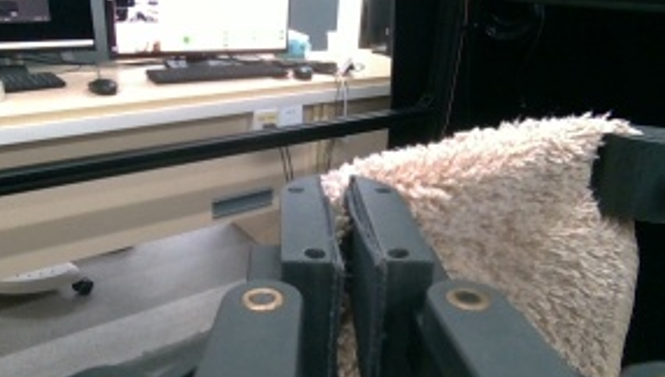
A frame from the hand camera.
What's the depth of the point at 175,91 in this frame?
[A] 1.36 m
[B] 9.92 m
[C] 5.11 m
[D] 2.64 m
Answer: [A] 1.36 m
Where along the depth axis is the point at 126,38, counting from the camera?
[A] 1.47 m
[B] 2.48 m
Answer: [A] 1.47 m
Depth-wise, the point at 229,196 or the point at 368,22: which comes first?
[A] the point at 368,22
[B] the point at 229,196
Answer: [B] the point at 229,196
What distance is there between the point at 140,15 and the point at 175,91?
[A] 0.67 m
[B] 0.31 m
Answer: [B] 0.31 m
